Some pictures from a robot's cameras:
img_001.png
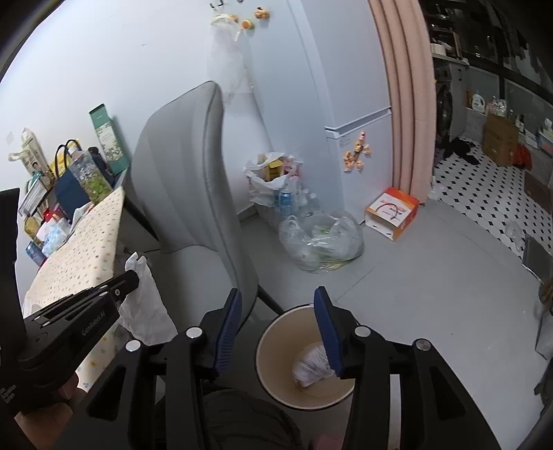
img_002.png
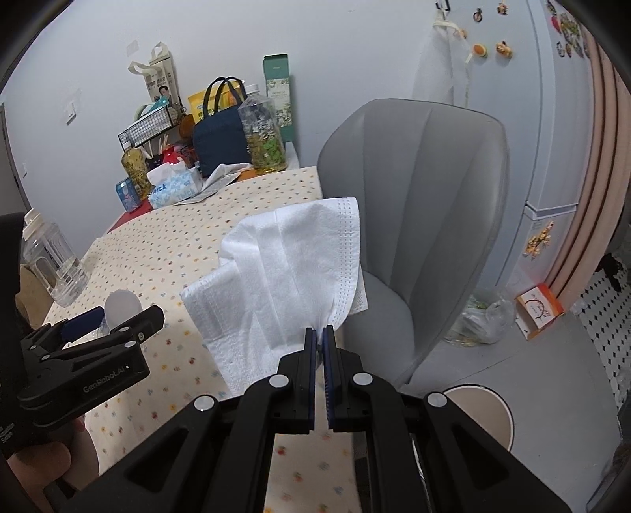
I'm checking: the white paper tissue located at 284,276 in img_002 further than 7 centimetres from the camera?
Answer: Yes.
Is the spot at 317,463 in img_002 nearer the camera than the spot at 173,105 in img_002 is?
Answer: Yes.
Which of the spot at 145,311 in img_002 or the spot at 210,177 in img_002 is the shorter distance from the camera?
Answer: The spot at 145,311 in img_002.
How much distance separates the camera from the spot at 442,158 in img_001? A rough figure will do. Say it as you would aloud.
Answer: One hundred thirty-three centimetres.
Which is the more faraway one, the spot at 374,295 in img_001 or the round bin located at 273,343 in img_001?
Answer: The spot at 374,295 in img_001.
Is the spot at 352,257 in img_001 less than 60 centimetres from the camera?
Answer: No.
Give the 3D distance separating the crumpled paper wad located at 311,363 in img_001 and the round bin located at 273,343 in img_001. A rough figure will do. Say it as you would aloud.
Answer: Eighteen centimetres.
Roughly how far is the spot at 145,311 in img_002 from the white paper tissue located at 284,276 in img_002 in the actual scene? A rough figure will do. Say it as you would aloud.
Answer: Eleven centimetres.
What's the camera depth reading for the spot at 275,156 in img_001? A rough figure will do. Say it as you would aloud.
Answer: One hundred eleven centimetres.
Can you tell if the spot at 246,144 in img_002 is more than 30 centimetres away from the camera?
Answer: Yes.
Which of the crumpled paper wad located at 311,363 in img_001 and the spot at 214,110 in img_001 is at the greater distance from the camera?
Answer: The crumpled paper wad located at 311,363 in img_001.
